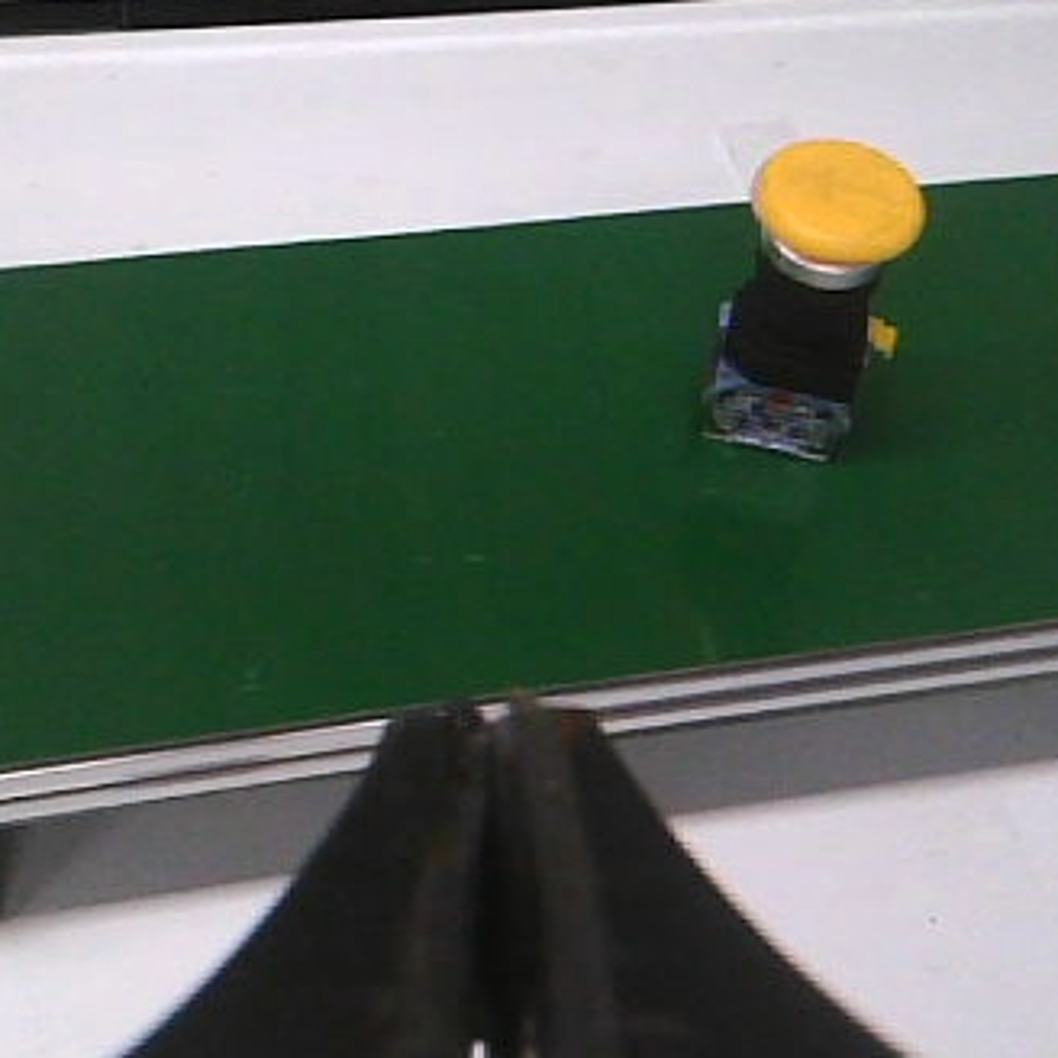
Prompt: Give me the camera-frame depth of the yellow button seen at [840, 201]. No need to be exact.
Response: Approx. 34 centimetres

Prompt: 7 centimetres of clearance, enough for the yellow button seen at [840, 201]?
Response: Yes

